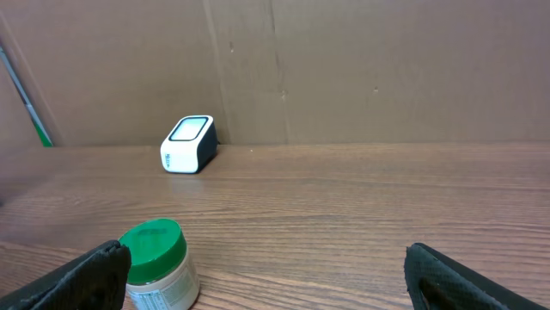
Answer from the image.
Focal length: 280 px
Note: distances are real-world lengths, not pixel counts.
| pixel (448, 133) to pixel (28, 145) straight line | 1.210 m |
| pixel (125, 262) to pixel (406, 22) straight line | 0.562 m |
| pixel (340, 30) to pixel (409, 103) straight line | 0.197 m |
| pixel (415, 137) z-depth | 0.575 m |
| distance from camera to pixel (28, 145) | 0.911 m |
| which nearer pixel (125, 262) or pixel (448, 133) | pixel (125, 262) |
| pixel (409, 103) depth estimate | 0.551 m |
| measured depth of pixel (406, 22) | 0.494 m |
